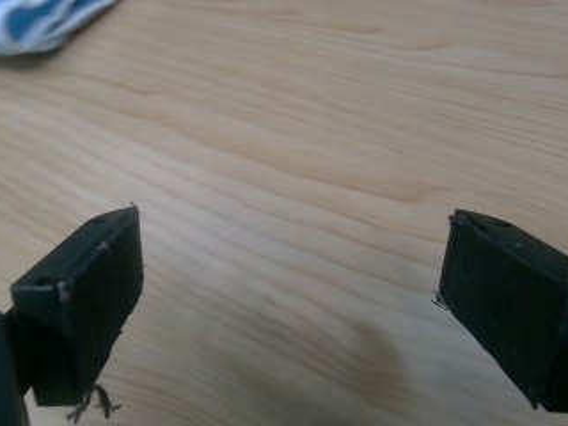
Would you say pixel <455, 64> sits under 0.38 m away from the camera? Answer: Yes.
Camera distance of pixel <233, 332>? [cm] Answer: About 12.1 cm.
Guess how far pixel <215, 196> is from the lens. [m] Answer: About 0.150 m.
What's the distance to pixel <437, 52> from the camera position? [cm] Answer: About 20.4 cm.
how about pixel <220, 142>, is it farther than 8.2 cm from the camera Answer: Yes.
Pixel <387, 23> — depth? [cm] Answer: About 21.7 cm.
